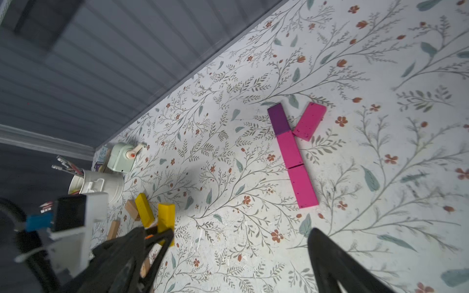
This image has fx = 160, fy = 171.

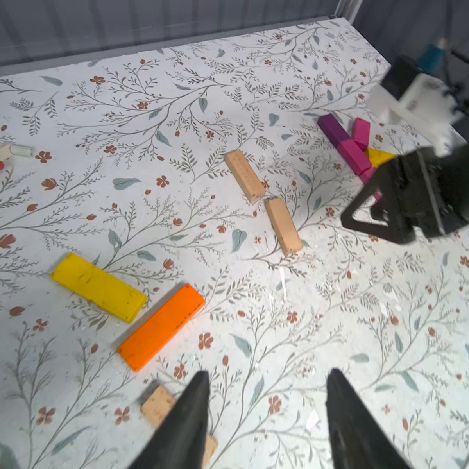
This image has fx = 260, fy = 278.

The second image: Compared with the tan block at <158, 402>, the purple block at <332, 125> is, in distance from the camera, farther.
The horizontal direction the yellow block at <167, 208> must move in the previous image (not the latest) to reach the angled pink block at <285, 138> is right.
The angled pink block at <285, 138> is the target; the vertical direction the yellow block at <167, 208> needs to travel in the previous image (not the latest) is up.
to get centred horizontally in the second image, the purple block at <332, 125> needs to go left.
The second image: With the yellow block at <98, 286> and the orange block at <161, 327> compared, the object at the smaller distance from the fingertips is the orange block.
